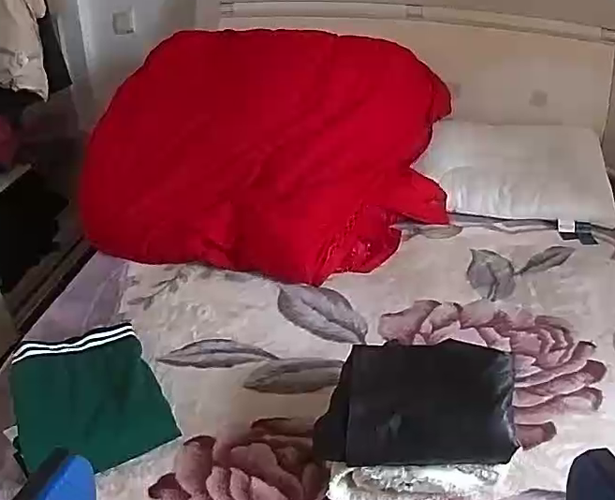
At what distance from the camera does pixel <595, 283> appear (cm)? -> 110.5
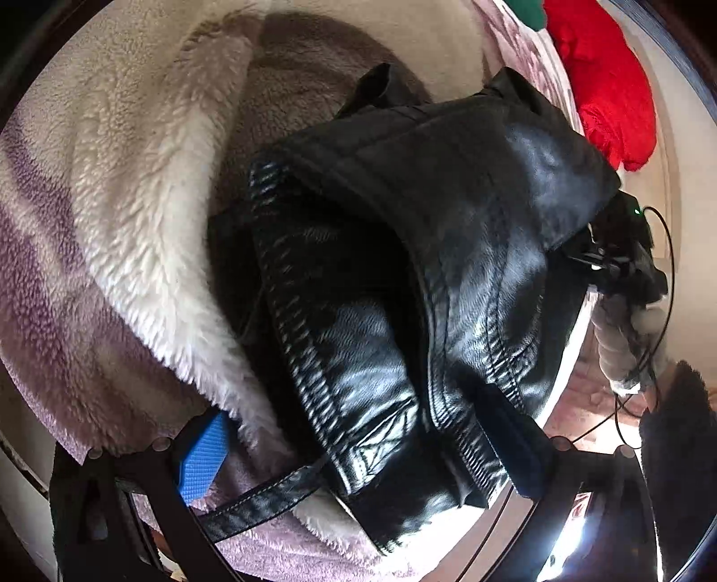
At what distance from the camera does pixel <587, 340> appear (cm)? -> 126.0
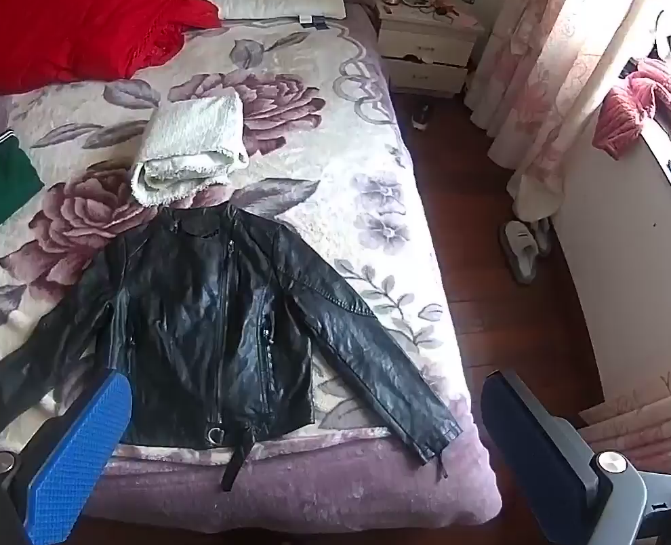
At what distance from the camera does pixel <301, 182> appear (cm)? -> 95.6
